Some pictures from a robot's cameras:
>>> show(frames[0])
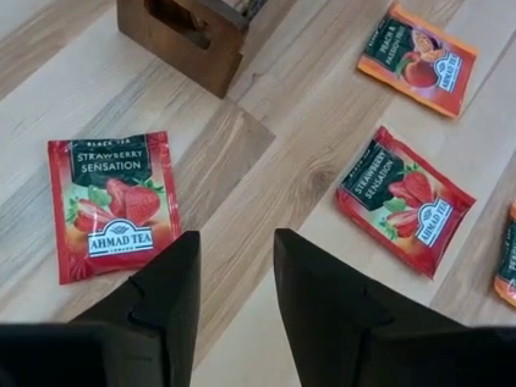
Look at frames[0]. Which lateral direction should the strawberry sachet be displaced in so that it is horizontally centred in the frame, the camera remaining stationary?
Right

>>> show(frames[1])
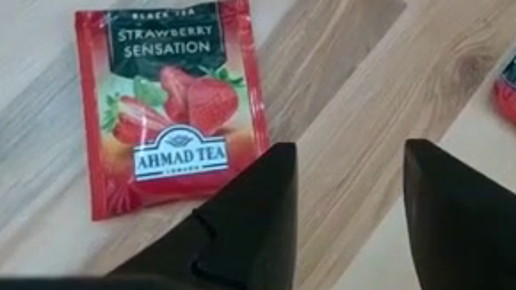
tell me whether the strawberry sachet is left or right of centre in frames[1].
Left

